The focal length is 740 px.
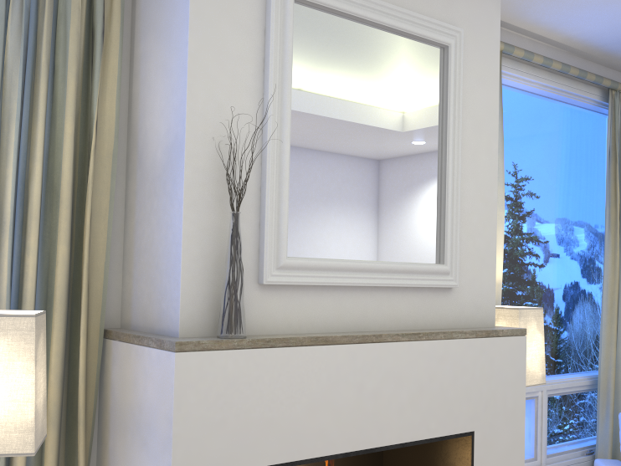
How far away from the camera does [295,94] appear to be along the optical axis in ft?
7.39

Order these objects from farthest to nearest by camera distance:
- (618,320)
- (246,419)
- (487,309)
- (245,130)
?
1. (618,320)
2. (487,309)
3. (245,130)
4. (246,419)

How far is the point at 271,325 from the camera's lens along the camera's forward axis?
218 centimetres

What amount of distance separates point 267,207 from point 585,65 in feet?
8.23

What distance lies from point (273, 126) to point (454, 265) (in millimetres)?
881

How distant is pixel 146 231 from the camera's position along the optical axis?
7.21 feet

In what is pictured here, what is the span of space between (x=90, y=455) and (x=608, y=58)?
3214 mm

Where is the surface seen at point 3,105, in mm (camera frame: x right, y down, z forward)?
(-835, -346, 2058)

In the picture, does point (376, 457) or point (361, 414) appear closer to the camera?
point (361, 414)

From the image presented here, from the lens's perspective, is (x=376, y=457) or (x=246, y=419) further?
(x=376, y=457)

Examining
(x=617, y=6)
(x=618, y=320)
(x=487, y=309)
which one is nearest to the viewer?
(x=487, y=309)

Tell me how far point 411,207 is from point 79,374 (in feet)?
3.91

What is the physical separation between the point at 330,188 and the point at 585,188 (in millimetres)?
2233

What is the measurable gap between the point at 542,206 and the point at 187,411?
97.8 inches

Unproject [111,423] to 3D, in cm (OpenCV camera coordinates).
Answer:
(-58, 56, 217)

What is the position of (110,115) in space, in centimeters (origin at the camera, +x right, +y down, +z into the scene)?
(-60, -35, 224)

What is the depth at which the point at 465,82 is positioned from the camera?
2.74 meters

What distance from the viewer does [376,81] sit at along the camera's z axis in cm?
245

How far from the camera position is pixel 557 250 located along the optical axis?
3852mm

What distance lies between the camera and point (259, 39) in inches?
86.3

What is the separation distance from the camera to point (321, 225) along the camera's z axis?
2.30 metres

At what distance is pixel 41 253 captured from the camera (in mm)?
2130

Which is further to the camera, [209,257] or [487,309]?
[487,309]
